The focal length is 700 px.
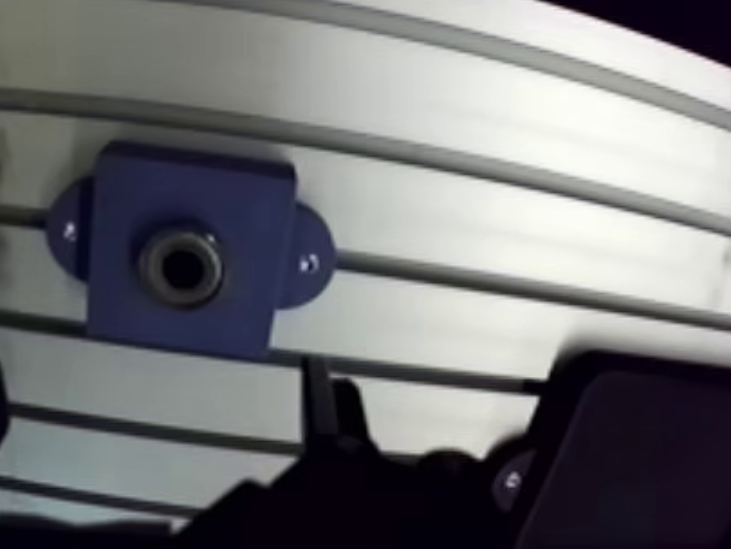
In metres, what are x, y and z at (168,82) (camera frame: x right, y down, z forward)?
(-0.074, -0.075, 0.253)

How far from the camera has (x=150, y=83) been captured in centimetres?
25.2

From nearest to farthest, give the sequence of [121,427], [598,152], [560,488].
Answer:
[598,152]
[121,427]
[560,488]

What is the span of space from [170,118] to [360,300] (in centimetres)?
11.1

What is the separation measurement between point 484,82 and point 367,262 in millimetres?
92

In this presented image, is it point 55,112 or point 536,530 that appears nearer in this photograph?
point 55,112

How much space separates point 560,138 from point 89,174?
196mm

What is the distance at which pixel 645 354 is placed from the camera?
0.335 meters

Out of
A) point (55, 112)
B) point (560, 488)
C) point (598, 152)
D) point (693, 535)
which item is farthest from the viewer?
point (693, 535)

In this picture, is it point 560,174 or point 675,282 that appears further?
point 675,282

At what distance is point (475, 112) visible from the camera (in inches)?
10.82

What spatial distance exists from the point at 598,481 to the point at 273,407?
0.614 feet

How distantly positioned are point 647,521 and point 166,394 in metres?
0.292

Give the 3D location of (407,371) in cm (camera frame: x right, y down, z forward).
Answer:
(2.0, 4.5, 32.5)

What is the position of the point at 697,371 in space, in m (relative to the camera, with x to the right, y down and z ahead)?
(0.179, 0.049, 0.337)

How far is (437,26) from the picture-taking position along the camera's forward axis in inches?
10.44

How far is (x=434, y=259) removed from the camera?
11.69 inches

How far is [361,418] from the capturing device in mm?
145

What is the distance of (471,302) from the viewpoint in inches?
12.13

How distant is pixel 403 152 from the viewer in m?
0.284

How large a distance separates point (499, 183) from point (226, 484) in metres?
0.196

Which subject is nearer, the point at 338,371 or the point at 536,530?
the point at 338,371

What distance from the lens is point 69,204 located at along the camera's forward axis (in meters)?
0.256
